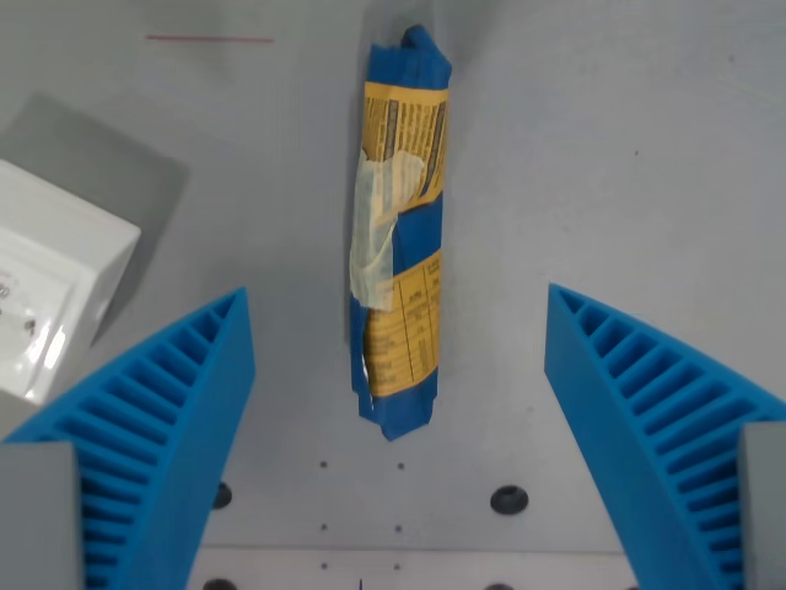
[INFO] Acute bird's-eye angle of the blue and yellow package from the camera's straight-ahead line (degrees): 1°
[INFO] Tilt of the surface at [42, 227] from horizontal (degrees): 89°
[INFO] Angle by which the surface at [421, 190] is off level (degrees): 48°
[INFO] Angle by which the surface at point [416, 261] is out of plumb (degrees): 43°
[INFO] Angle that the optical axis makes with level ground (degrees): 66°
